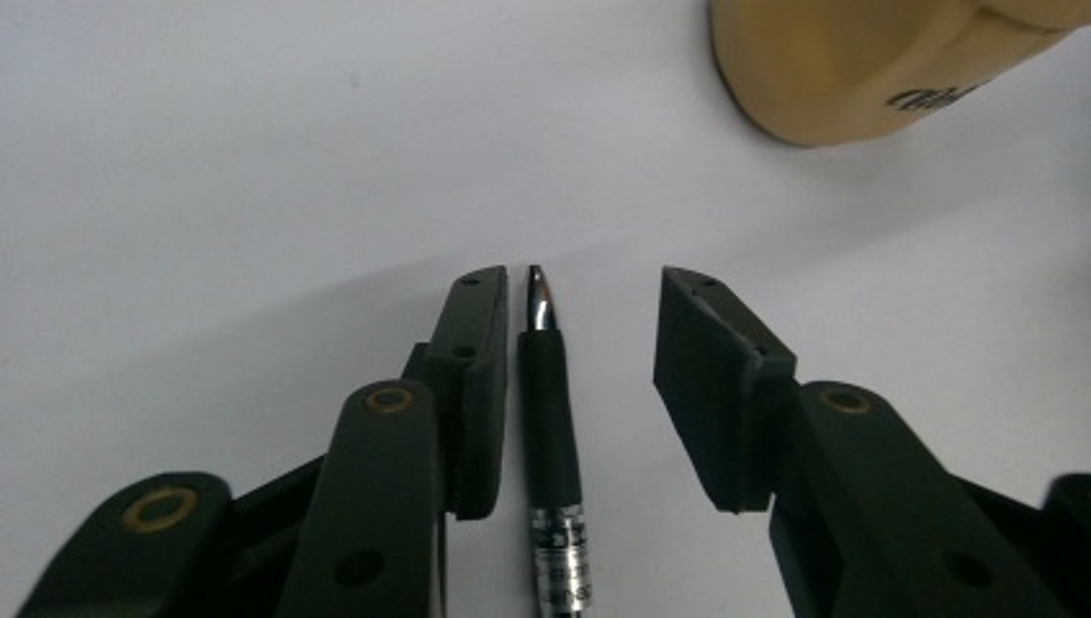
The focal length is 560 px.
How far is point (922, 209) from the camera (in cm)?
18.4
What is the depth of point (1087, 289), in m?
0.20
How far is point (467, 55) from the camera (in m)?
0.15
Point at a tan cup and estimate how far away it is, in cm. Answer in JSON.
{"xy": [842, 68], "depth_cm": 13.8}
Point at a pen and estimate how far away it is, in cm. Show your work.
Location: (559, 534)
Edge pixels: (522, 445), (573, 440)
Apparent span = √((573 − 522)² + (445 − 440)²) = 51 px
True span ≈ 1.1 cm
Depth = focal length × true span ÷ apparent span = 560 × 1.1 ÷ 51 = 12.1 cm
